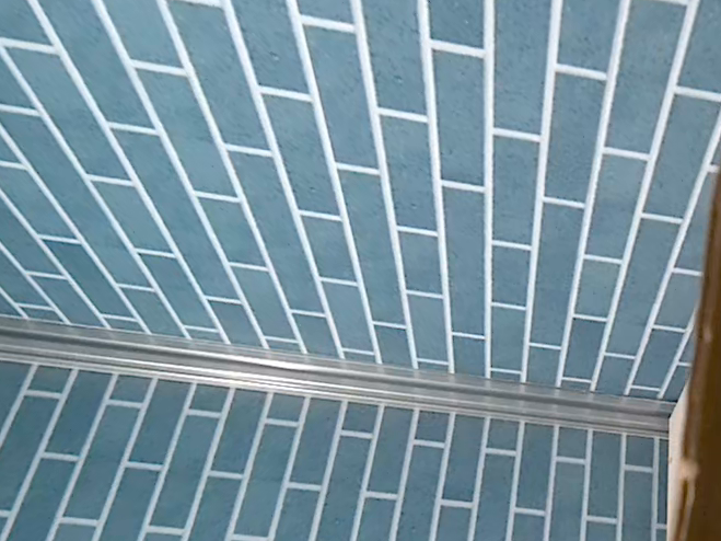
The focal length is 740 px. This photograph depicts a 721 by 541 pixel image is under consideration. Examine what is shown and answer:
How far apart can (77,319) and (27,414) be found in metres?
0.106

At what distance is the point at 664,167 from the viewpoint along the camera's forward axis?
54.9cm

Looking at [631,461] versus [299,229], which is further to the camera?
[631,461]

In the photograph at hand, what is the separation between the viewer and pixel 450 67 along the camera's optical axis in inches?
21.30

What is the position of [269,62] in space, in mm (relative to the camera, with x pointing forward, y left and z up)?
(587, 50, 126)

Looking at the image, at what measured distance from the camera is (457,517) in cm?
80.8

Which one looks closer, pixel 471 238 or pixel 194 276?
pixel 471 238

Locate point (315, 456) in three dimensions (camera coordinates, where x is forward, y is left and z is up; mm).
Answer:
(874, 47, -196)

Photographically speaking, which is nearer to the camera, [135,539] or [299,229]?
[299,229]

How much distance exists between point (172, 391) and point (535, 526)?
0.430 m

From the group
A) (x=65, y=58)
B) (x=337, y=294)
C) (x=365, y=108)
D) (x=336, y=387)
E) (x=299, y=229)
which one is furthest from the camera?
(x=336, y=387)

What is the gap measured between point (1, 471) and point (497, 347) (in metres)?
0.519

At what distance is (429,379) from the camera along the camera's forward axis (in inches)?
34.89

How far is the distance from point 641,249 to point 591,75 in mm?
180

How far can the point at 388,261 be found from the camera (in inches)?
28.96

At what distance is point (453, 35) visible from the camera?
1.713ft

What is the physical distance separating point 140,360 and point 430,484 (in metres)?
0.347

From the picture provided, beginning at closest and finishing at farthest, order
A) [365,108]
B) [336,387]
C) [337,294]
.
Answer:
1. [365,108]
2. [337,294]
3. [336,387]

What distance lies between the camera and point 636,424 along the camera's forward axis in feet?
2.688

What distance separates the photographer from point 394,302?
2.603 ft

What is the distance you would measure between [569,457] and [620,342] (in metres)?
0.158

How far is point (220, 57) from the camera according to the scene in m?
0.596

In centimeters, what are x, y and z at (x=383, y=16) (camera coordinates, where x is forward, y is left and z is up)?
(52.7, -2.2, 14.7)
